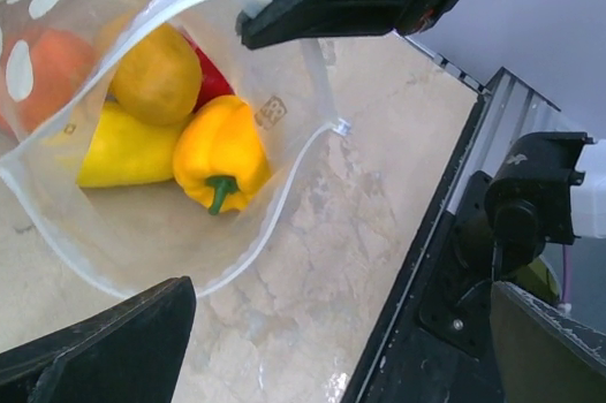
A puck slides from the bag at <37, 51> horizontally toward the left border of the image. Will it go over the image's central vertical line?
No
After flipping this image so top swaps with bottom, is the bag at <37, 51> on the left or right?
Left
